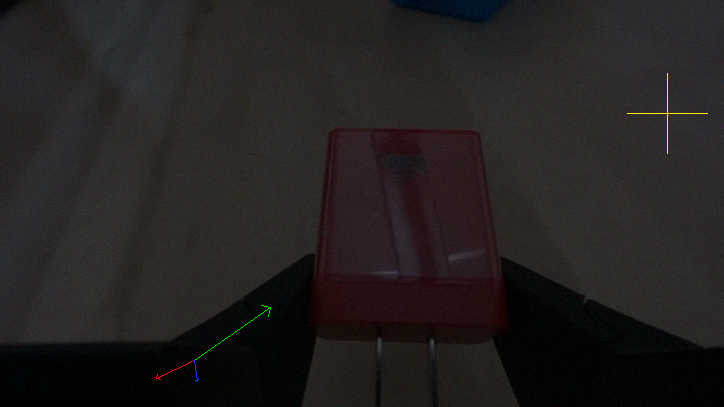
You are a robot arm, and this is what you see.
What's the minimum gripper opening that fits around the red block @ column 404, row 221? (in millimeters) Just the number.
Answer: 43
